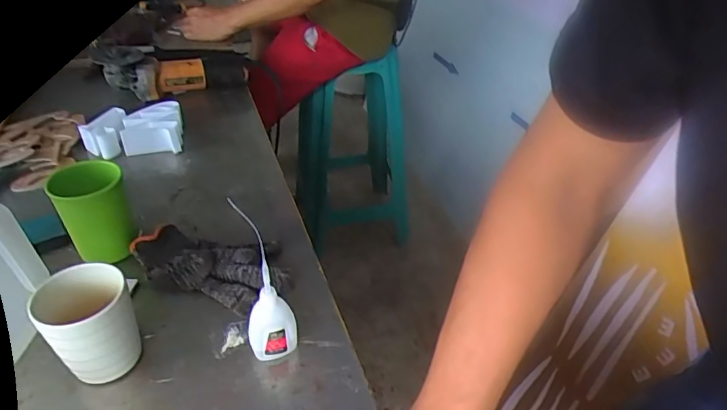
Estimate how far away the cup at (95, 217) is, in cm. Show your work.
Opposite edges: (73, 163), (122, 260)
Physical size ~ 12.2 cm
Size in the image = sqrt((122 - 73)**2 + (260 - 163)**2) = 109 px
Focal length ~ 480 px
Depth = focal length * physical size / size in the image = 480 * 12.2 / 109 = 53.7 cm
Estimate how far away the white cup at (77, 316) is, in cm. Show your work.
Opposite edges: (57, 272), (125, 374)
Physical size ~ 11.0 cm
Size in the image = sqrt((125 - 57)**2 + (374 - 272)**2) = 123 px
Depth = focal length * physical size / size in the image = 480 * 11.0 / 123 = 42.9 cm
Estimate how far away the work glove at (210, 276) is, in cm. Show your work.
Opposite edges: (132, 242), (287, 290)
Physical size ~ 18.4 cm
Size in the image = sqrt((287 - 132)**2 + (290 - 242)**2) = 162 px
Depth = focal length * physical size / size in the image = 480 * 18.4 / 162 = 54.5 cm
